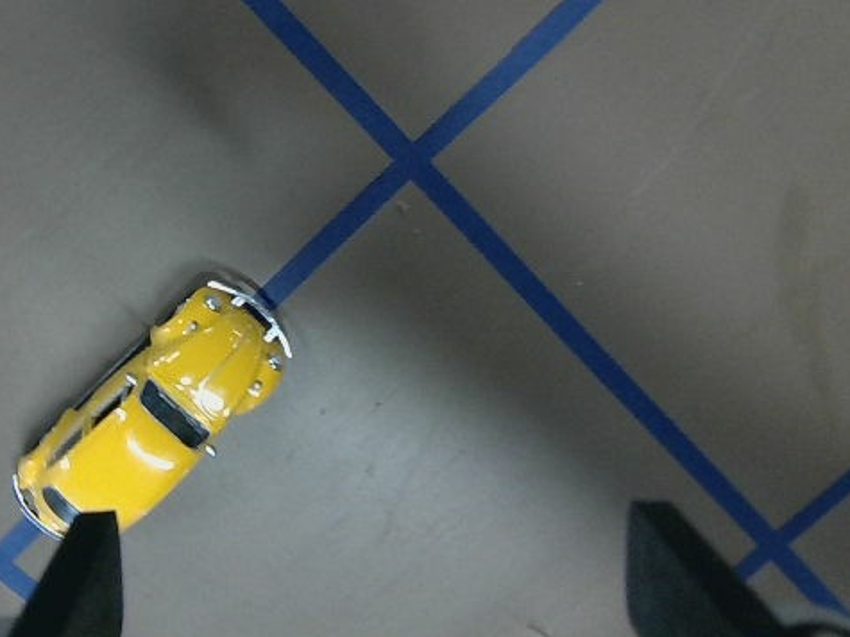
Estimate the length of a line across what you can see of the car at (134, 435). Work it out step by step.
Physical size ≈ 12.4 cm
Opposite edges: (38, 527), (269, 307)
Apparent size = √((269 − 38)² + (527 − 307)²) = 319 px
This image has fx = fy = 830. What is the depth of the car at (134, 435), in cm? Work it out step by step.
Distance from the camera = focal length × physical size / apparent size = 830 × 12.4 / 319 = 32.3 cm
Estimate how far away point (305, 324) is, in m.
0.332
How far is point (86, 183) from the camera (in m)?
0.315
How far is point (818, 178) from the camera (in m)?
0.331
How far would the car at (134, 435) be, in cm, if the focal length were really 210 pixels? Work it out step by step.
Distance from the camera = focal length × physical size / apparent size = 210 × 12.4 / 319 = 8.2 cm
